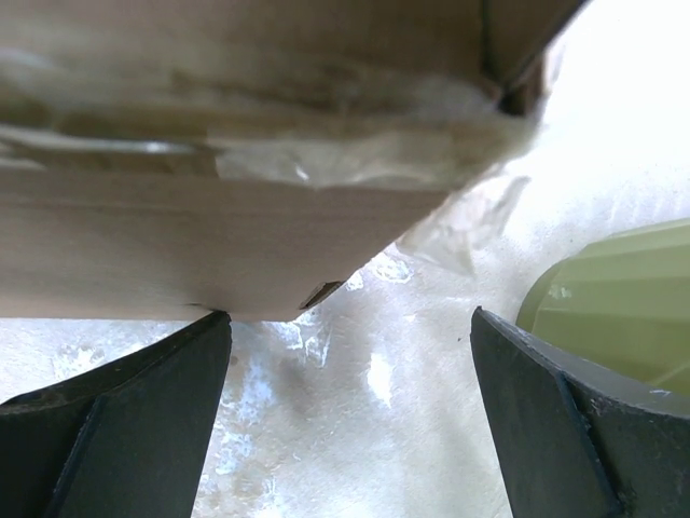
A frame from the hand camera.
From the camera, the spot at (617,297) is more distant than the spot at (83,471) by 94 mm.
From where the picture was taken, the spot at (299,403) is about 209 mm away.
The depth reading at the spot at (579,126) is 251 mm.
